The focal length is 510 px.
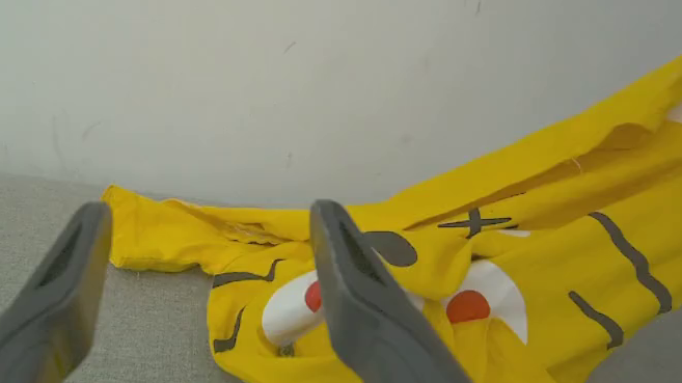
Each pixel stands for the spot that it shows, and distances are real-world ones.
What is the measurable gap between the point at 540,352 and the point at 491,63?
0.37 m

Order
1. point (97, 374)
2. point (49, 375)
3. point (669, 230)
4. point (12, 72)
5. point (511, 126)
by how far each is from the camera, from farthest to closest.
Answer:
point (511, 126) > point (12, 72) > point (669, 230) > point (97, 374) > point (49, 375)

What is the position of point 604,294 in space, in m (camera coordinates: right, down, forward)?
(0.136, 0.053, 0.310)

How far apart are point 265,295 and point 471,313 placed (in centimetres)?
11.1

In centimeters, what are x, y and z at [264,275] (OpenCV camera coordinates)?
(-4.5, 4.9, 30.1)

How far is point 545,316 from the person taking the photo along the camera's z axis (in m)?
0.31

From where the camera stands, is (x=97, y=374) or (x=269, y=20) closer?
(x=97, y=374)

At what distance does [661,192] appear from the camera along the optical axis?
1.047ft

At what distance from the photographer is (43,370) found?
6.7 cm

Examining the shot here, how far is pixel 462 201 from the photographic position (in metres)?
0.34

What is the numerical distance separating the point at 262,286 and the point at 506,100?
0.42 meters

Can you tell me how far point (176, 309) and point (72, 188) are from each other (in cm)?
18.6

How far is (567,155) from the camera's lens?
0.32m

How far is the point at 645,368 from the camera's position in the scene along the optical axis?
38.2 cm

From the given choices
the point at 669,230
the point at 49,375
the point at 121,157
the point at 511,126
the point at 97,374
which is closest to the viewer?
the point at 49,375

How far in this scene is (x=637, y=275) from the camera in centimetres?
31.1

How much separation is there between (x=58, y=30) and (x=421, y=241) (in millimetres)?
416

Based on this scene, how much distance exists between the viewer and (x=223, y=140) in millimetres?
566

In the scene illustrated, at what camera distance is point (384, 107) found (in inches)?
23.10

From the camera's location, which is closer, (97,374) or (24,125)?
(97,374)

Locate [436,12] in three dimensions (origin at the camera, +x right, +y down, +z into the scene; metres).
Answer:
(0.097, -0.184, 0.545)

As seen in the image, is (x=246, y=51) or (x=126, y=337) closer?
(x=126, y=337)

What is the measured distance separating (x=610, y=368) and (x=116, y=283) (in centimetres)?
31.4
